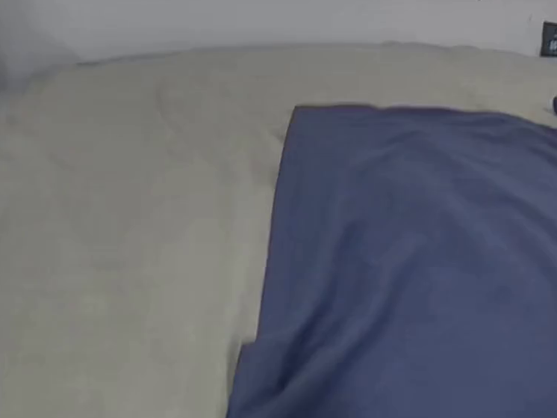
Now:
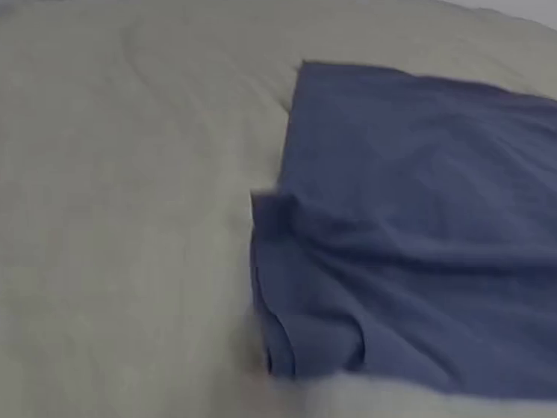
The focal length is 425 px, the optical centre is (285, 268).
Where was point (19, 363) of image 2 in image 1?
[105, 300]
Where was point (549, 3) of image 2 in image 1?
[521, 32]
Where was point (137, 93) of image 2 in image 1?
[171, 137]
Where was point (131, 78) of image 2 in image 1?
[166, 127]
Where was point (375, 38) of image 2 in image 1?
[357, 83]
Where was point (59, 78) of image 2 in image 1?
[107, 130]
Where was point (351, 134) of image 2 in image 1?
[330, 154]
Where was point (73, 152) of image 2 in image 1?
[130, 179]
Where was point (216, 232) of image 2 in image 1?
[236, 220]
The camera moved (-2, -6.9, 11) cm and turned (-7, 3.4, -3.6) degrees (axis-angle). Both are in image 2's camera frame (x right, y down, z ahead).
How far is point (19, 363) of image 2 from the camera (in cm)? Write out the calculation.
In image 1: (105, 300)
Lens distortion: too large to triangulate
Depth by eye ≈ 18.2 cm
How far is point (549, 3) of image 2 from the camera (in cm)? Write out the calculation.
In image 1: (521, 32)
Lens distortion: too large to triangulate
Depth by eye ≈ 86.9 cm
